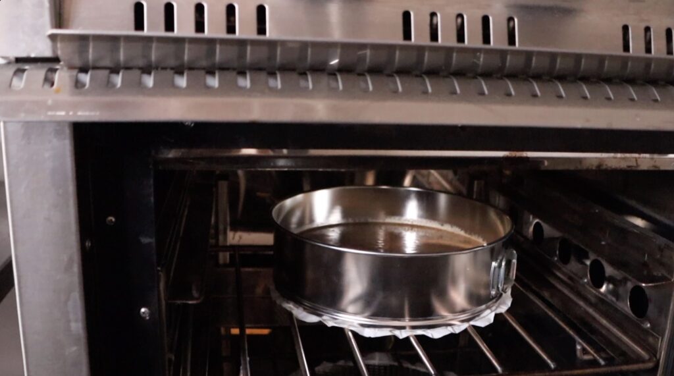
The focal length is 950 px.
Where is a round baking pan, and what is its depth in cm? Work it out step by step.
Position in the image: (391, 255)
Edges: (274, 247), (515, 263)
Span in the image = sqrt((515 - 274)^2 + (263 - 247)^2) = 242 px
Physical span ≈ 24.2 cm
Distance from the camera = focal length * physical span / span in the image = 950 * 24.2 / 242 = 95.0 cm
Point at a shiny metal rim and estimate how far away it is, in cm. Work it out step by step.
Position in the image: (381, 254)
Edges: (274, 222), (512, 232)
Span in the image = sqrt((512 - 274)^2 + (232 - 222)^2) = 238 px
Physical span ≈ 24.3 cm
Distance from the camera = focal length * physical span / span in the image = 950 * 24.3 / 238 = 97.0 cm
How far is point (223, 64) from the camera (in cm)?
77.5
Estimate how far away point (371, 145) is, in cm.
83.0
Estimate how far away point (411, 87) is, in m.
0.786
